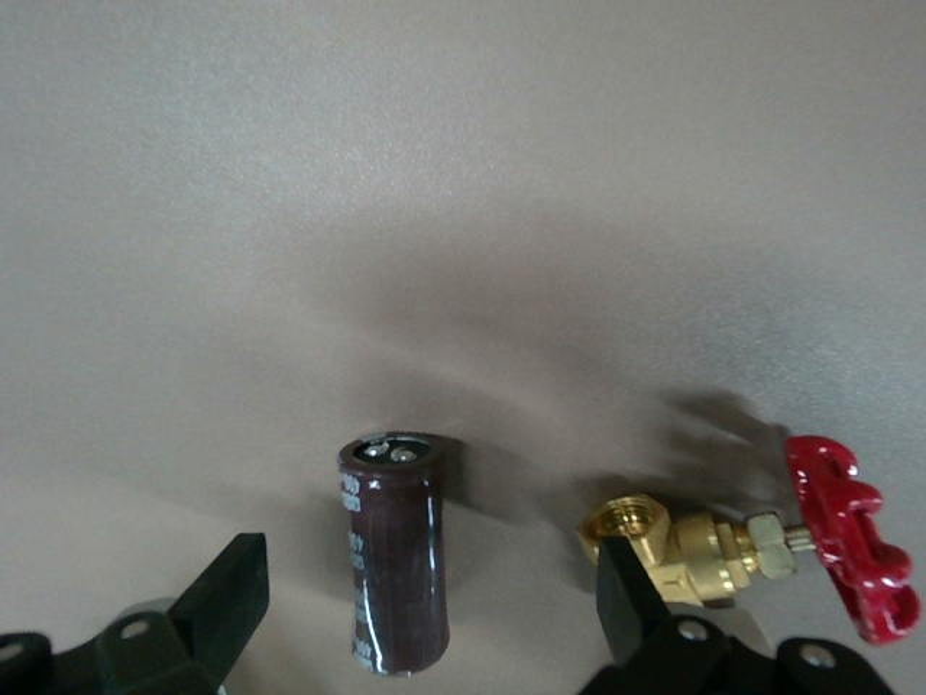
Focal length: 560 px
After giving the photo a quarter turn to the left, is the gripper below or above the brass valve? below
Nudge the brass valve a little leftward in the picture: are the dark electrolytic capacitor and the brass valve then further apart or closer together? closer together
